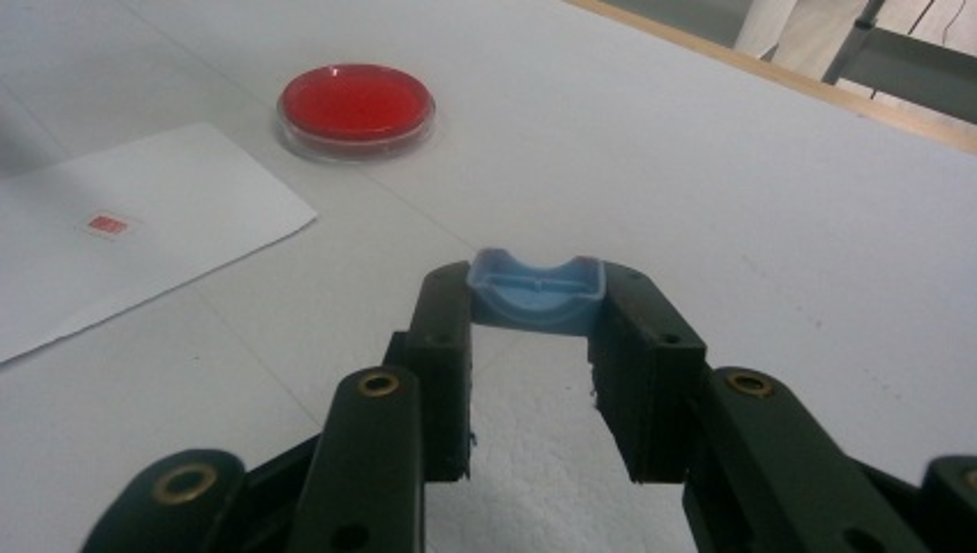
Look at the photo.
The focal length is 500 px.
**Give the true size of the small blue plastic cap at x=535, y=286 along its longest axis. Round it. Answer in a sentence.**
At full length, the small blue plastic cap at x=535, y=286 measures close to 0.02 meters.

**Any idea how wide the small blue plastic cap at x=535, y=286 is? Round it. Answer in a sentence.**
The breadth of the small blue plastic cap at x=535, y=286 is about 0.01 meters.

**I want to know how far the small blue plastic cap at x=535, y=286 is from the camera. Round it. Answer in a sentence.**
In this image, the depth of the small blue plastic cap at x=535, y=286 is roughly 0.08 meters.

